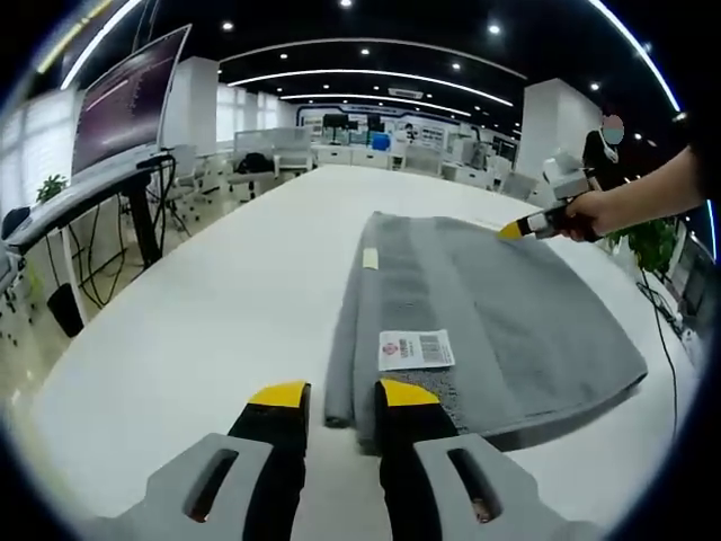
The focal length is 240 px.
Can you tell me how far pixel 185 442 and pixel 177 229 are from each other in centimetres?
280.6

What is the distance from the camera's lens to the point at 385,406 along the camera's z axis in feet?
0.279

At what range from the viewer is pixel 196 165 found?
8.428 ft

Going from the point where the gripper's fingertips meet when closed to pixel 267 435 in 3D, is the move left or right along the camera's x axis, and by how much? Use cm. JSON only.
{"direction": "left", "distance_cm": 2.6}

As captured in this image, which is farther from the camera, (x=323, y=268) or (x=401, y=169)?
(x=401, y=169)

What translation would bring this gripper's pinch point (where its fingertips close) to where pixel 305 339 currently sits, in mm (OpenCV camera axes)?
(-30, -6, 33)

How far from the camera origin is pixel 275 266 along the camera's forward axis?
0.233 metres

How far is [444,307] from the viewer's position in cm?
18.8

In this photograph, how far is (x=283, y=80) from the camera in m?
4.177

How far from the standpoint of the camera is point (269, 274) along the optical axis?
221mm

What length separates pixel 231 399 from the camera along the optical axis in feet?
0.362

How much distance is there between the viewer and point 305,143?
2.415m

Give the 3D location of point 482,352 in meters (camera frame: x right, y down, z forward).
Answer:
(0.093, 0.056, 0.147)

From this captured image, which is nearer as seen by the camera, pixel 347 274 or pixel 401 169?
pixel 347 274

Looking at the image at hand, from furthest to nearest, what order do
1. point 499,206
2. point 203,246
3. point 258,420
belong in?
point 499,206 > point 203,246 > point 258,420

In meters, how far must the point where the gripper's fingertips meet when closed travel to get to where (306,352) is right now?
0.037

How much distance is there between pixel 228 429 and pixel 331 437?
0.182 feet

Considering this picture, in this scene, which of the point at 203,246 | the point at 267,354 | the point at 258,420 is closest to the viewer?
the point at 258,420

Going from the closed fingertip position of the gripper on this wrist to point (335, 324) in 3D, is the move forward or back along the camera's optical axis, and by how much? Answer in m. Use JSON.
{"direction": "forward", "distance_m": 0.049}

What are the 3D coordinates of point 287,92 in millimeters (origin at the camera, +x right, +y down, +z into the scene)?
(-1692, -4703, 4733)

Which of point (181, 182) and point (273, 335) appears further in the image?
point (181, 182)

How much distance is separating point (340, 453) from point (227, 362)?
0.296ft

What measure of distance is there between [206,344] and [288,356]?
6.2cm

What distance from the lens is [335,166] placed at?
94.2 centimetres

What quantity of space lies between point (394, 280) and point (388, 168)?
260.8 centimetres

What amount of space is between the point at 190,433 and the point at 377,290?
0.174 m

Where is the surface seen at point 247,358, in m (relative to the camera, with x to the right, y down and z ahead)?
(-0.068, 0.055, 0.137)
